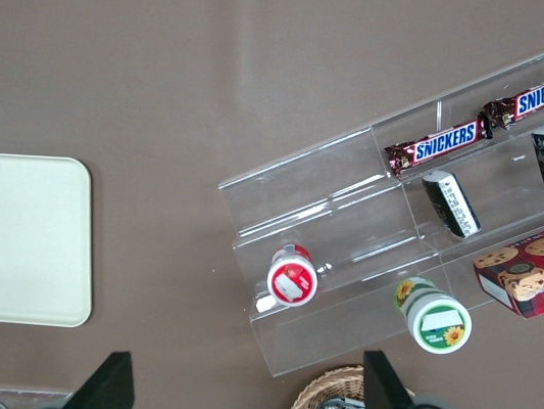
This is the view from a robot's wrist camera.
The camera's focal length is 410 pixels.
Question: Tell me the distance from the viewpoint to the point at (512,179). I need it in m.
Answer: approx. 0.556 meters

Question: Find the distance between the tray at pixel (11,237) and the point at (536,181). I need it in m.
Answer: approx. 0.759 meters

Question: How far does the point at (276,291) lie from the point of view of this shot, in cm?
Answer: approx. 40.6 centimeters

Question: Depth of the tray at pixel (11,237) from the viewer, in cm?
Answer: approx. 61.8 centimeters

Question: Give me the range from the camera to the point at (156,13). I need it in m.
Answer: approx. 0.562 meters

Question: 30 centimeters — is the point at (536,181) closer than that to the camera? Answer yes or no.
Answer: no

